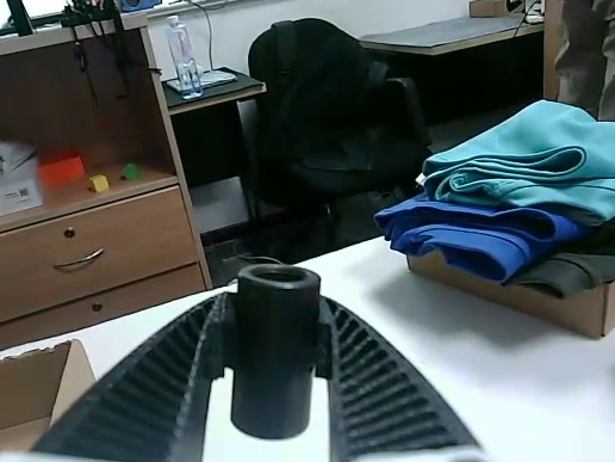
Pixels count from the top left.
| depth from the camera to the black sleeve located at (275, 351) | 12 cm |
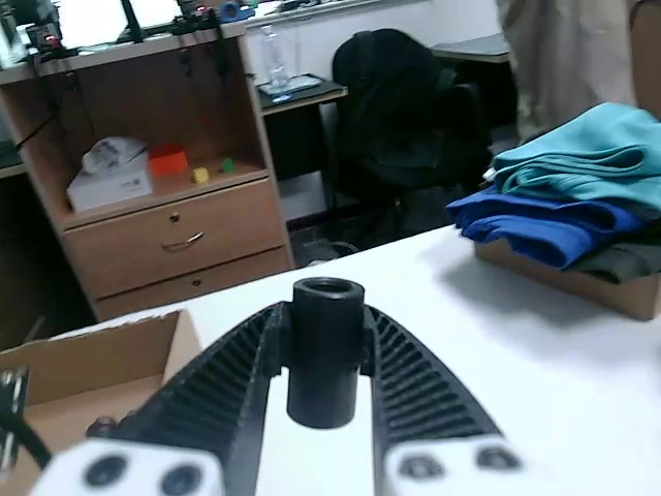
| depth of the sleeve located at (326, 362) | 13 cm |
